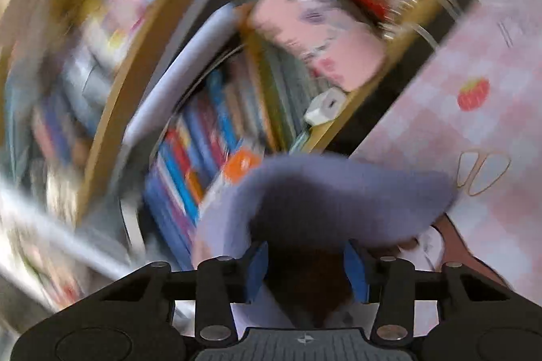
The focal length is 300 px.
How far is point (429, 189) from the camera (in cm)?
17.5
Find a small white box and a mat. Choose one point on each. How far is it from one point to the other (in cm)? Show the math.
Small white box: at (325, 105), depth ≈ 38.2 cm
Mat: at (534, 128), depth ≈ 13.8 cm
Offset in the image plane ≈ 12.5 cm
Depth offset = 38.2 - 13.8 = 24.4 cm
Total distance = √(offset in the image plane² + depth offset²) = √(12.5² + 24.4²) = 27.4 cm
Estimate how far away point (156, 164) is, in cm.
49.3
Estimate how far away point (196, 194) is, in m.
0.504
